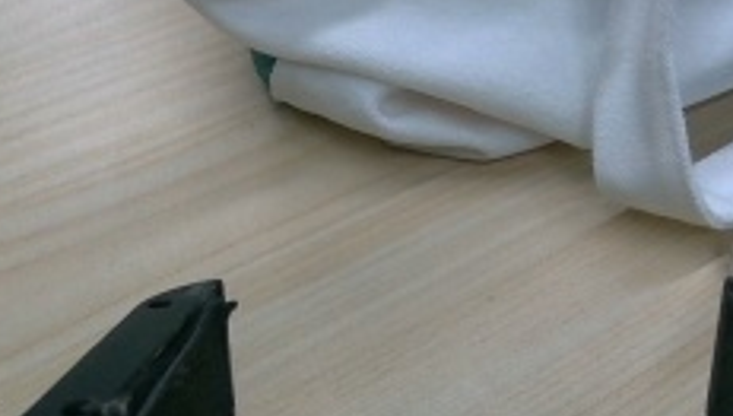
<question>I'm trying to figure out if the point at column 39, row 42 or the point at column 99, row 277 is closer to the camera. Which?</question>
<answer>The point at column 99, row 277</answer>
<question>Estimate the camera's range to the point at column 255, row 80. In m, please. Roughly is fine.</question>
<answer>0.22 meters</answer>
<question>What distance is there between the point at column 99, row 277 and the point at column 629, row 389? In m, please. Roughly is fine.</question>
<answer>0.13 meters</answer>
